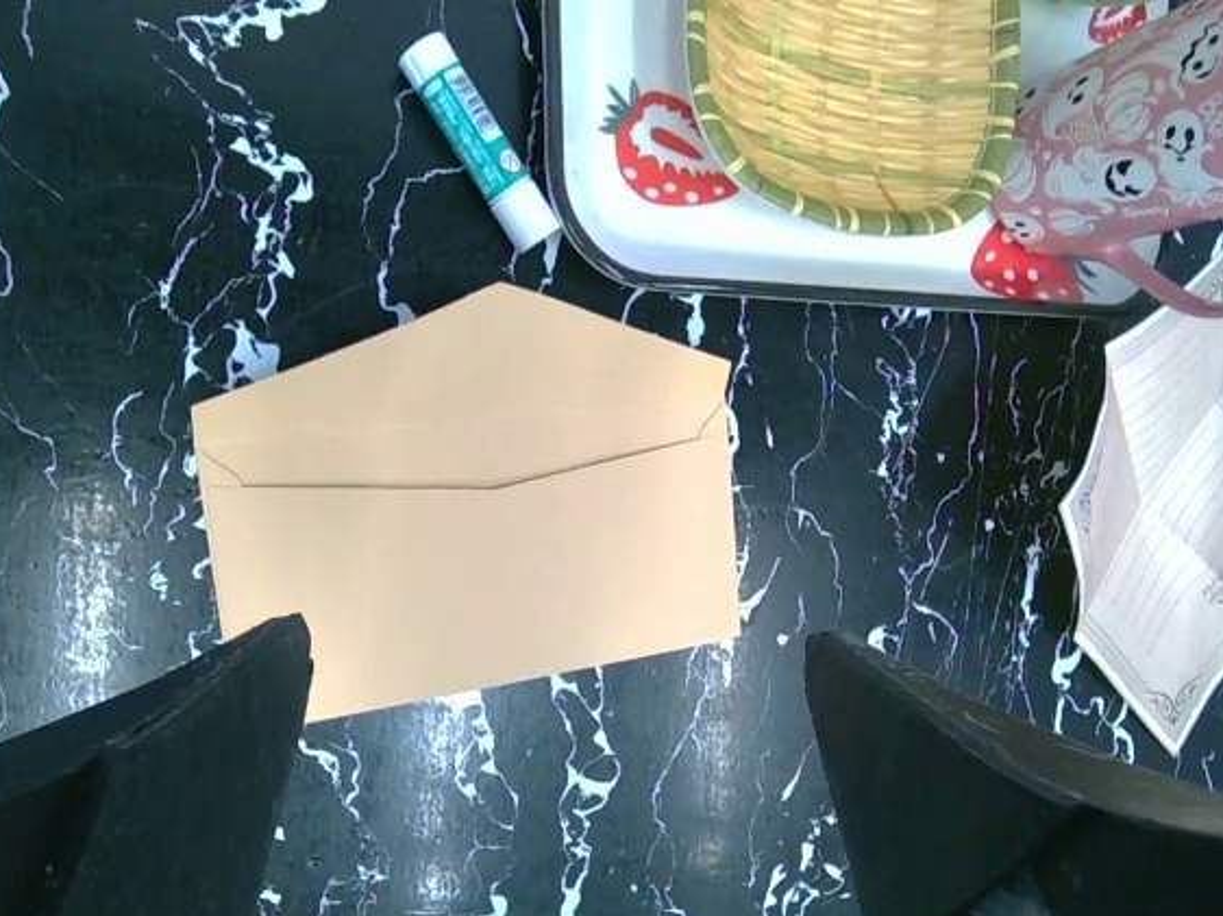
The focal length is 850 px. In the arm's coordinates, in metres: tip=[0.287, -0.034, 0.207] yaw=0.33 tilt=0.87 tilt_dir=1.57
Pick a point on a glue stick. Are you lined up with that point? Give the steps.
Glue stick: at (429, 64)
Where the gripper would land if it went straight down: (385, 553)
Error right in the picture ≈ 0.012 m
Error up in the picture ≈ 0.181 m
Picture right, in the arm's axes = (cos(yaw), sin(yaw)) = (cos(0.33), sin(0.33)) = (0.946, 0.324)
Picture up, in the arm's axes = (-sin(yaw), cos(yaw)) = (-0.324, 0.946)
Move = error right * picture right + error up * picture up = 0.012 * (0.946, 0.324) + 0.181 * (-0.324, 0.946) = (-0.047, 0.175) m
Goal = tip + move = (0.287, -0.034) + (-0.047, 0.175) = (0.240, 0.141) m
Length of the move = sqrt((-0.047)^2 + 0.175^2) = 0.181 m
Lined up (within 0.02 m)? 0.181 >= 0.02, so no
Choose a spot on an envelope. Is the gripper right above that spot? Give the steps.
Envelope: at (484, 494)
Where the gripper would land if it went straight down: (385, 553)
Error right in the picture ≈ 0.040 m
Error up in the picture ≈ 0.023 m
Picture right, in the arm's axes = (cos(yaw), sin(yaw)) = (cos(0.33), sin(0.33)) = (0.946, 0.324)
Picture up, in the arm's axes = (-sin(yaw), cos(yaw)) = (-0.324, 0.946)
Move = error right * picture right + error up * picture up = 0.040 * (0.946, 0.324) + 0.023 * (-0.324, 0.946) = (0.030, 0.035) m
Goal = tip + move = (0.287, -0.034) + (0.030, 0.035) = (0.317, 0.001) m
Length of the move = sqrt(0.030^2 + 0.035^2) = 0.046 m
Lined up (within 0.02 m)? 0.046 >= 0.02, so no
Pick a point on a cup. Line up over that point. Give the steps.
Cup: at (1141, 142)
Where the gripper would land if it went straight down: (385, 553)
Error right in the picture ≈ 0.288 m
Error up in the picture ≈ 0.169 m
Picture right, in the arm's axes = (cos(yaw), sin(yaw)) = (cos(0.33), sin(0.33)) = (0.946, 0.324)
Picture up, in the arm's axes = (-sin(yaw), cos(yaw)) = (-0.324, 0.946)
Move = error right * picture right + error up * picture up = 0.288 * (0.946, 0.324) + 0.169 * (-0.324, 0.946) = (0.218, 0.253) m
Goal = tip + move = (0.287, -0.034) + (0.218, 0.253) = (0.505, 0.219) m
Length of the move = sqrt(0.218^2 + 0.253^2) = 0.334 m
Lined up already (within 0.02 m)? 0.334 >= 0.02, so no
